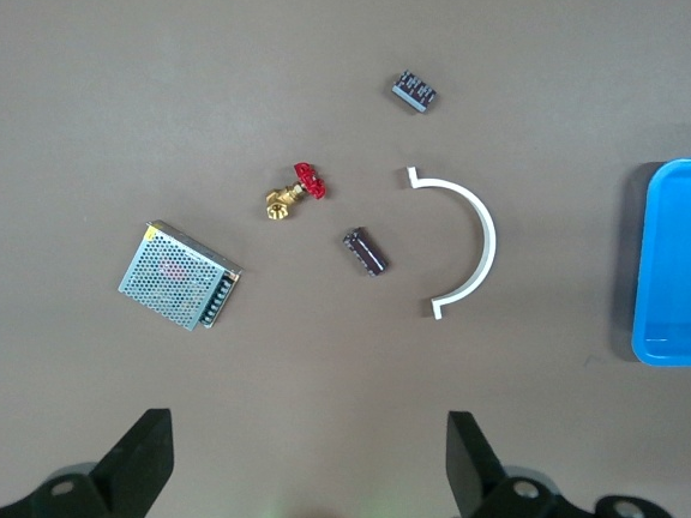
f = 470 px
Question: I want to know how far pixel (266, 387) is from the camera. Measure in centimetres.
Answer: ~65 cm

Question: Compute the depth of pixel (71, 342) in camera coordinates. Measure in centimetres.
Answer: ~65 cm

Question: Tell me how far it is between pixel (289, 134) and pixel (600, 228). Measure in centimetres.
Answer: ~42 cm

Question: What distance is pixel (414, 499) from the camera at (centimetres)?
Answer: ~68 cm

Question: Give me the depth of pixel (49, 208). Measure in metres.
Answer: ~0.61 m

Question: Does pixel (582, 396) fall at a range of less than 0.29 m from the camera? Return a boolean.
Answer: False

